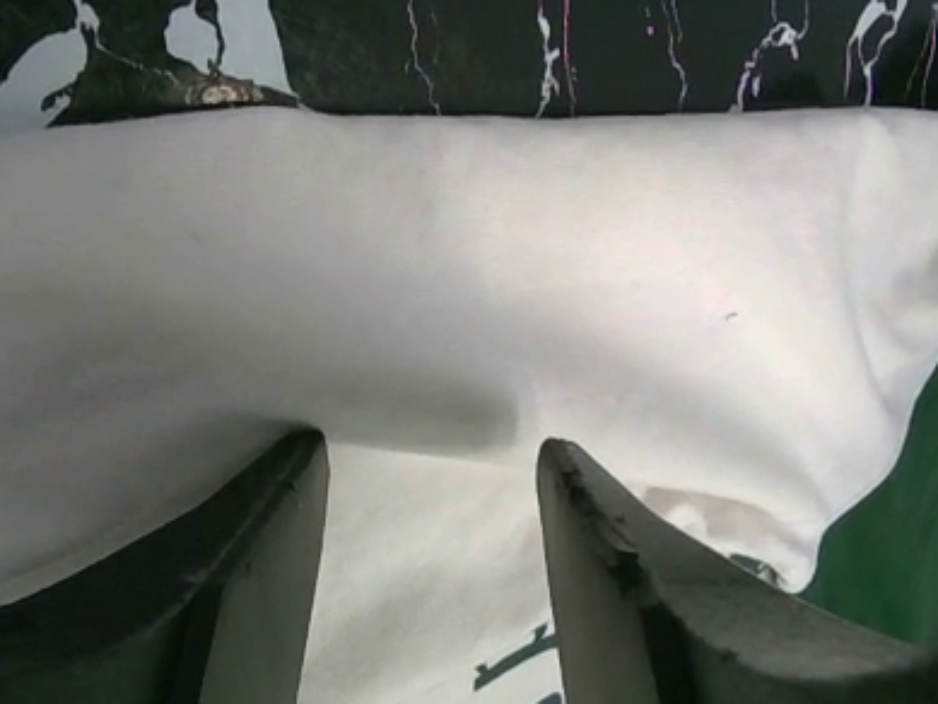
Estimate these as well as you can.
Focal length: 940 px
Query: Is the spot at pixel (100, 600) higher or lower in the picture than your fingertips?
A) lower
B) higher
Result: A) lower
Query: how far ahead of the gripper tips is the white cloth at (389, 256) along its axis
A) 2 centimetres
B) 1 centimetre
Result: A) 2 centimetres
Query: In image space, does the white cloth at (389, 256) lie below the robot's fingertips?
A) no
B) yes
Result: A) no
